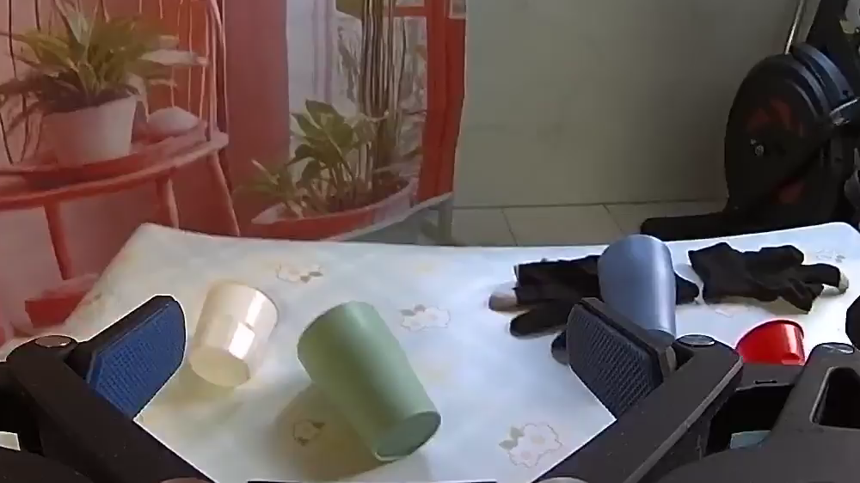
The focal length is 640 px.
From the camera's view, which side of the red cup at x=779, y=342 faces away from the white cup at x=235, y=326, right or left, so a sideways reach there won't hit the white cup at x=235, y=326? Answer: right
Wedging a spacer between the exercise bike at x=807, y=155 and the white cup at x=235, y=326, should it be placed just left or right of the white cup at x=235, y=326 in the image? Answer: right
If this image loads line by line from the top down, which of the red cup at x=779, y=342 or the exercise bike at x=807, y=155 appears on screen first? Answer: the exercise bike
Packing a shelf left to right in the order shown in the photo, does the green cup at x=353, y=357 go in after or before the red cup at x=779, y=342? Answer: before
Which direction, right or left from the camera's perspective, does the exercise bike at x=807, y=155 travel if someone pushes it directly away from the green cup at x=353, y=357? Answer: right
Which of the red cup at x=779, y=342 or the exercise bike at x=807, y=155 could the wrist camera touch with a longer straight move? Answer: the exercise bike
